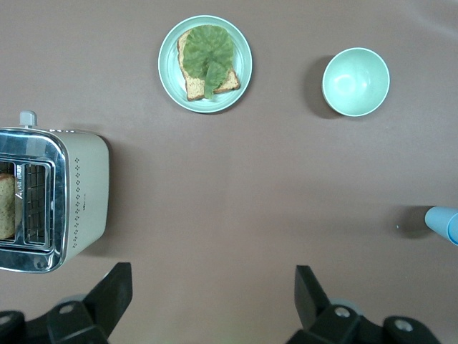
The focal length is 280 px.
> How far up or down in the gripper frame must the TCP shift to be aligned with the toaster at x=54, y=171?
up 42 millimeters
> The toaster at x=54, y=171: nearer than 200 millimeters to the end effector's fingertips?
no
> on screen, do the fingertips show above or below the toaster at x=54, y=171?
below
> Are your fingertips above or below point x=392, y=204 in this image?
below
